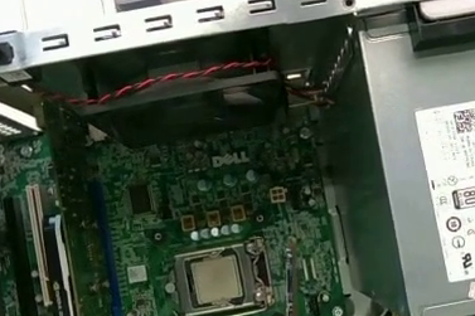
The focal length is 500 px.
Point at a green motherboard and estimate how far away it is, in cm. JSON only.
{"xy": [177, 234], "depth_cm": 36.1}
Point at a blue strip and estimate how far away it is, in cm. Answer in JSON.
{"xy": [97, 190], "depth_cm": 35.8}
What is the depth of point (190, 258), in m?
0.357
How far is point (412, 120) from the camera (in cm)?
22.3
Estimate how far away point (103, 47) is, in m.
0.209
